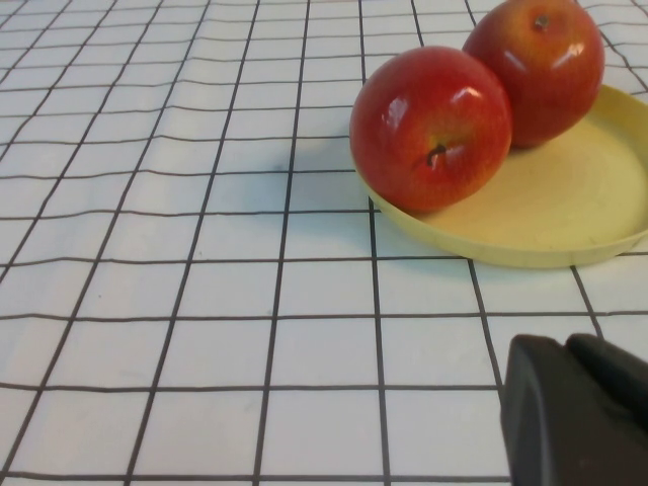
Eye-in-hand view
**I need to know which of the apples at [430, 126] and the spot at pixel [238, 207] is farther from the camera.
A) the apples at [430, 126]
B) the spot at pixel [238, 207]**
B

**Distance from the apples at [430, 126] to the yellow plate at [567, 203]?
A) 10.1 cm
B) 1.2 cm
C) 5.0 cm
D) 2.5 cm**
A

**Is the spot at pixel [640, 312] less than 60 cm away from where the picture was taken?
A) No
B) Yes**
B

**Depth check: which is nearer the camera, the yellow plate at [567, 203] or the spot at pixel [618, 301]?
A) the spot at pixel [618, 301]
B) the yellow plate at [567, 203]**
A

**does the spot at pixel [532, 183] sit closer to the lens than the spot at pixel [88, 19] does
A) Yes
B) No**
A

